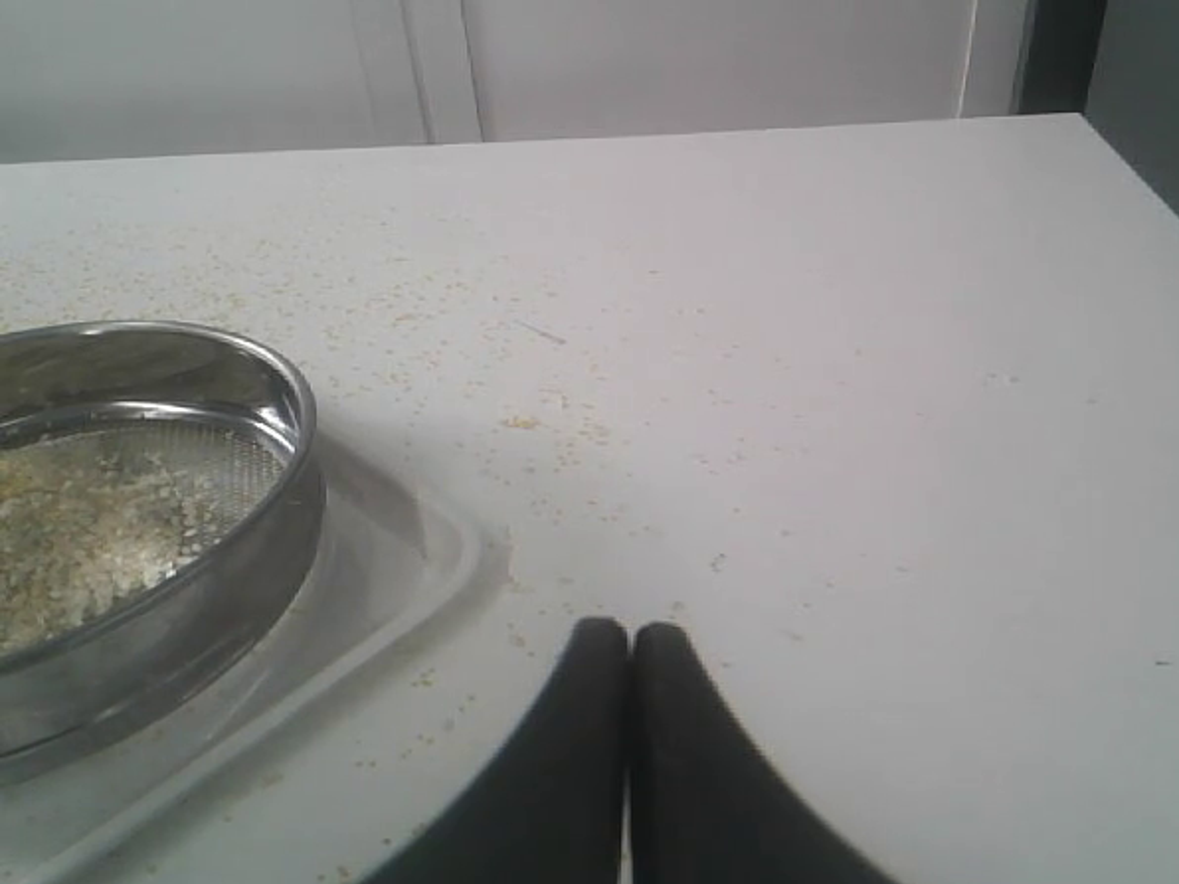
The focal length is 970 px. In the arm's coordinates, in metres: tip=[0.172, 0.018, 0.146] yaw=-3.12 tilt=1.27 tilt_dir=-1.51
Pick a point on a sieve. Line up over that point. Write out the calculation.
Sieve: pixel (248, 544)
Going straight down, the gripper lands: below the image
Offset right in the image ≈ -0.125 m
Offset up in the image ≈ 0.137 m
Image right, in the arm's axes = (cos(yaw), sin(yaw)) = (cos(-3.12), sin(-3.12)) = (-1.000, -0.022)
Image up, in the arm's axes = (-sin(yaw), cos(yaw)) = (0.022, -1.000)
Move = offset right * image right + offset up * image up = -0.125 * (-1.000, -0.022) + 0.137 * (0.022, -1.000) = (0.128, -0.134) m
Target = tip + move = (0.172, 0.018) + (0.128, -0.134) = (0.300, -0.116) m
Distance to move = sqrt(0.128^2 + (-0.134)^2) = 0.185 m
Lined up already (within 0.02 m)? 0.185 >= 0.02, so no
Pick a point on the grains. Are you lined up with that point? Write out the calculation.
Grains: pixel (80, 523)
Going straight down, the gripper lands: below the image
Offset right in the image ≈ -0.202 m
Offset up in the image ≈ 0.174 m
Image right, in the arm's axes = (cos(yaw), sin(yaw)) = (cos(-3.12), sin(-3.12)) = (-1.000, -0.022)
Image up, in the arm's axes = (-sin(yaw), cos(yaw)) = (0.022, -1.000)
Move = offset right * image right + offset up * image up = -0.202 * (-1.000, -0.022) + 0.174 * (0.022, -1.000) = (0.206, -0.170) m
Target = tip + move = (0.172, 0.018) + (0.206, -0.170) = (0.378, -0.152) m
Distance to move = sqrt(0.206^2 + (-0.170)^2) = 0.267 m
Lined up (within 0.02 m)? 0.267 >= 0.02, so no
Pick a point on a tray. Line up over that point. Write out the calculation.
Tray: pixel (398, 564)
Going straight down, the gripper lands: below the image
Offset right in the image ≈ -0.097 m
Offset up in the image ≈ 0.170 m
Image right, in the arm's axes = (cos(yaw), sin(yaw)) = (cos(-3.12), sin(-3.12)) = (-1.000, -0.022)
Image up, in the arm's axes = (-sin(yaw), cos(yaw)) = (0.022, -1.000)
Move = offset right * image right + offset up * image up = -0.097 * (-1.000, -0.022) + 0.170 * (0.022, -1.000) = (0.101, -0.168) m
Target = tip + move = (0.172, 0.018) + (0.101, -0.168) = (0.273, -0.150) m
Distance to move = sqrt(0.101^2 + (-0.168)^2) = 0.196 m
Lined up already (within 0.02 m)? 0.196 >= 0.02, so no
